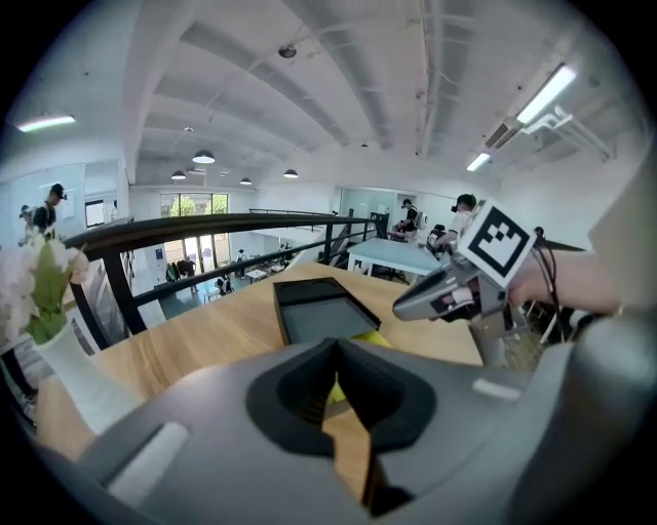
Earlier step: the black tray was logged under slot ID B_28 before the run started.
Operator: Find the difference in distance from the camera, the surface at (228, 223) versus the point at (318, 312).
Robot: ~0.19m.
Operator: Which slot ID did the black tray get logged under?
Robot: Slot B_28
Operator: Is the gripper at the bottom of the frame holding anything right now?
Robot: I can't tell for sure, there's something yellow just behind the jaws but it's partly hidden.
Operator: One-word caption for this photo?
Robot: Workspace
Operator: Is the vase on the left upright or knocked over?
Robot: It's upright, with flowers in it.
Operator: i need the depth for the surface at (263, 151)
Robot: ~4.97m.
